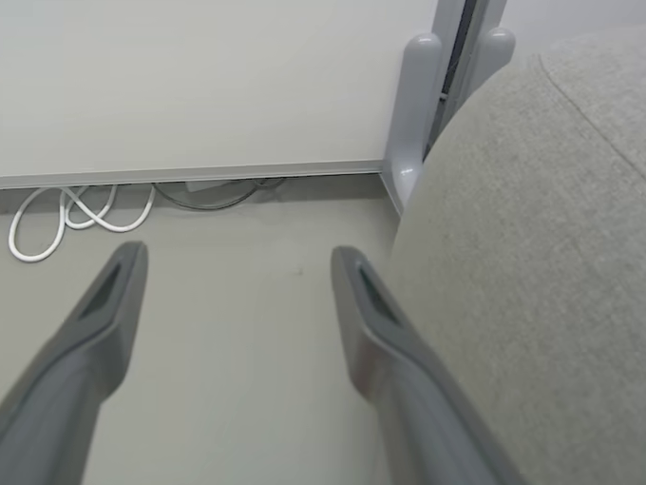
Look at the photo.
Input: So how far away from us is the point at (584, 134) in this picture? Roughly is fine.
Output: 0.21 m
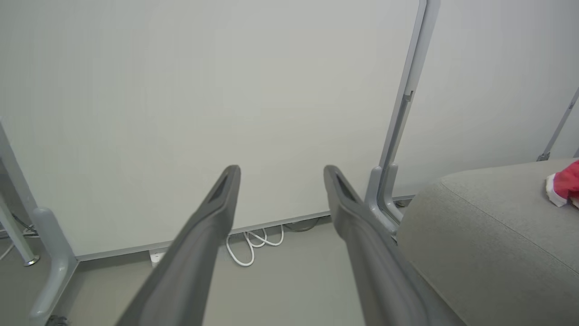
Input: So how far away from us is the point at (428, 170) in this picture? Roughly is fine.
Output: 0.90 m
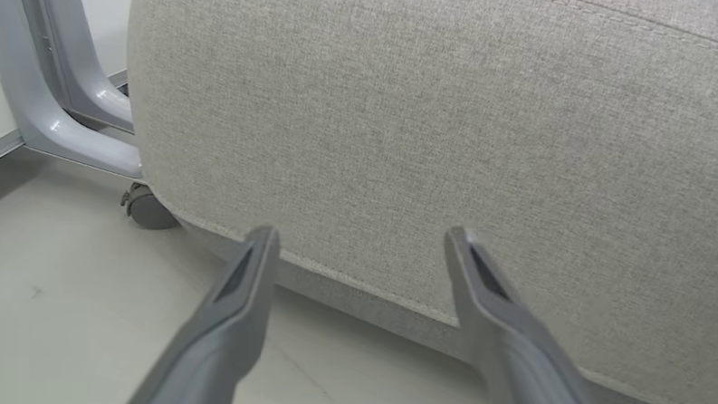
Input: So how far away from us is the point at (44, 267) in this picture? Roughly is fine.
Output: 0.45 m
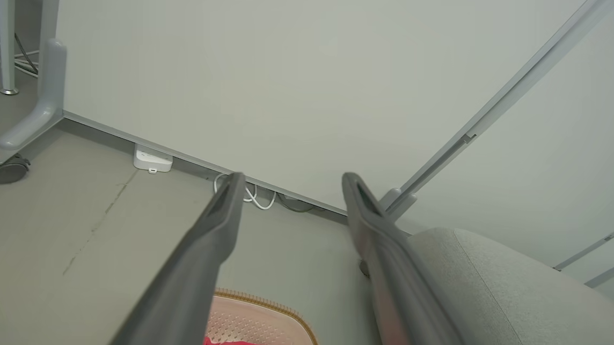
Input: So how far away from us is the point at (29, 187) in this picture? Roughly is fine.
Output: 0.50 m
